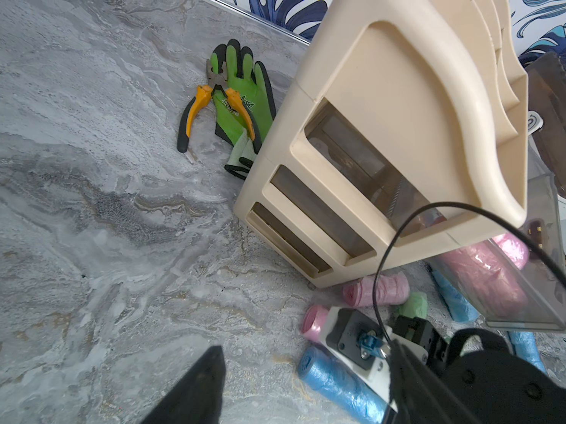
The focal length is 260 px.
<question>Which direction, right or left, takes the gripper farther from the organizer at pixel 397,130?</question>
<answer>Left</answer>
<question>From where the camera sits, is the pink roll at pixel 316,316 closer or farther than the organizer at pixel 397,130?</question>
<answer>Farther</answer>
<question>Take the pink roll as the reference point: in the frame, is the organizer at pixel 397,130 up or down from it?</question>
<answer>Up</answer>
